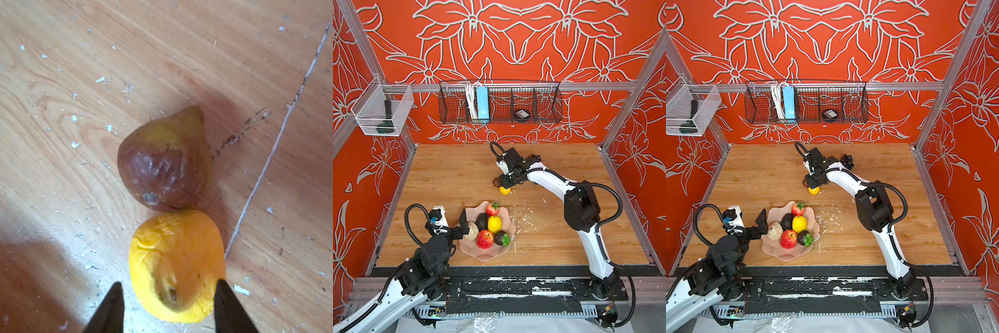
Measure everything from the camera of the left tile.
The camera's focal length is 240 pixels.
**Question:** Does the yellow fruit at (176, 246) surpass 3 centimeters in width?
**Answer:** Yes

